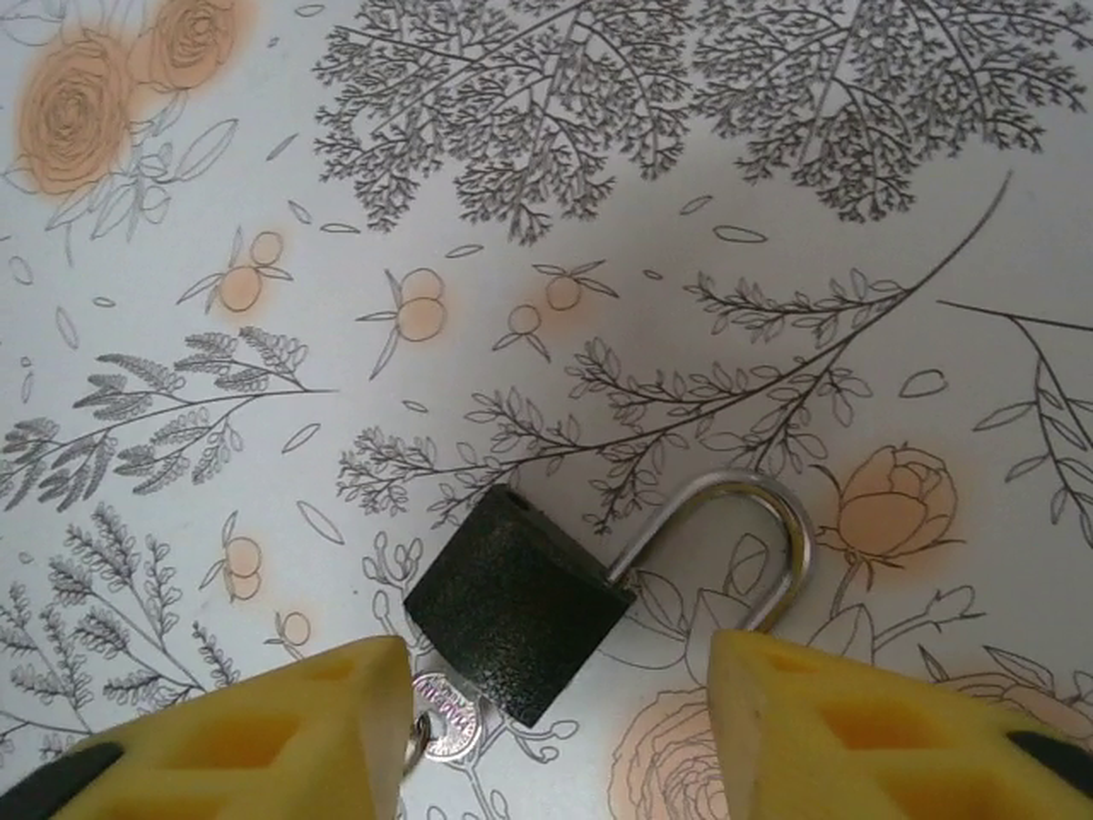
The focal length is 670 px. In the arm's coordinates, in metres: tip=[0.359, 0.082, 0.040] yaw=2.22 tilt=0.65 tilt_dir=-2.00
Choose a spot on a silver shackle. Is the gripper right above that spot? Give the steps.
Silver shackle: at (801, 544)
Spot straight below the gripper: (586, 643)
Offset right in the picture ≈ 0.032 m
Offset up in the picture ≈ 0.014 m
Picture right, in the arm's axes = (cos(yaw), sin(yaw)) = (cos(2.22), sin(2.22)) = (-0.605, 0.797)
Picture up, in the arm's axes = (-sin(yaw), cos(yaw)) = (-0.797, -0.605)
Move = offset right × picture right + offset up × picture up = 0.032 × (-0.605, 0.797) + 0.014 × (-0.797, -0.605) = (-0.031, 0.017) m
Target = tip + move = (0.359, 0.082) + (-0.031, 0.017) = (0.328, 0.099) m
Length of the move = √((-0.031)² + 0.017²) = 0.035 m
Lined up (within 0.02 m)? 0.035 ≥ 0.02, so no
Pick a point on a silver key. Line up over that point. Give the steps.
Silver key: at (444, 714)
Spot straight below the gripper: (586, 643)
Offset right in the picture ≈ -0.034 m
Offset up in the picture ≈ -0.018 m
Picture right, in the arm's axes = (cos(yaw), sin(yaw)) = (cos(2.22), sin(2.22)) = (-0.605, 0.797)
Picture up, in the arm's axes = (-sin(yaw), cos(yaw)) = (-0.797, -0.605)
Move = offset right × picture right + offset up × picture up = -0.034 × (-0.605, 0.797) + (-0.018) × (-0.797, -0.605) = (0.035, -0.016) m
Target = tip + move = (0.359, 0.082) + (0.035, -0.016) = (0.394, 0.066) m
Length of the move = √(0.035² + (-0.016)²) = 0.038 m
Lined up before moving (within 0.02 m)? 0.038 ≥ 0.02, so no
